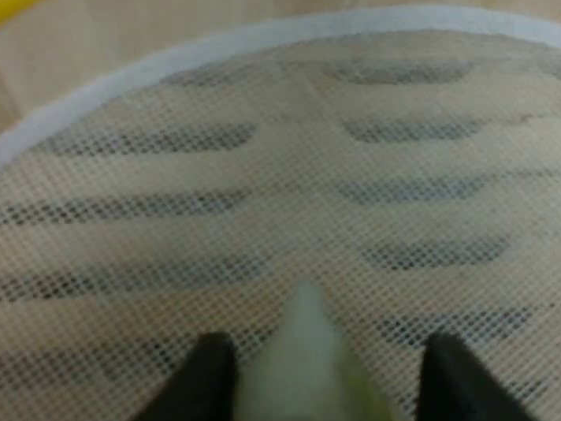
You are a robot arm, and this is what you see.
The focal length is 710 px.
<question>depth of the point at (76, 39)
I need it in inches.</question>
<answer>4.6 inches</answer>
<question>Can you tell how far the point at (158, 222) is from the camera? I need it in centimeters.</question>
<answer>13.0 centimeters</answer>
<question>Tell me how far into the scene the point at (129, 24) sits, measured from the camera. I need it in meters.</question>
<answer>0.123 meters</answer>
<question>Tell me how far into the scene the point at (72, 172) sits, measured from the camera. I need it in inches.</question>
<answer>5.1 inches</answer>
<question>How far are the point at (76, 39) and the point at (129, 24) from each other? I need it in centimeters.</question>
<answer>1.0 centimeters</answer>
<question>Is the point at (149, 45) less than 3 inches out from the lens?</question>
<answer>No</answer>
